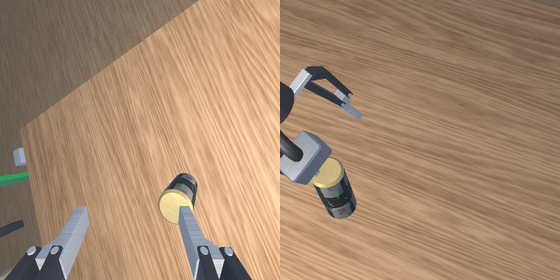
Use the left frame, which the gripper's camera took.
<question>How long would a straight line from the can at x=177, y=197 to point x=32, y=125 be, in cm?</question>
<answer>65</answer>
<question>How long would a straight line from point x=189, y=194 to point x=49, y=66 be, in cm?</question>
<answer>251</answer>
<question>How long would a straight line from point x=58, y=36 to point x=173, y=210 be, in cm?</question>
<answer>259</answer>
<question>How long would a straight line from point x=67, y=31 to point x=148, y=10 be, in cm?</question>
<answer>116</answer>
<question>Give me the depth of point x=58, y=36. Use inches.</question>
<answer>77</answer>
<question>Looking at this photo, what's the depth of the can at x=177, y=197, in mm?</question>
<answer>210</answer>
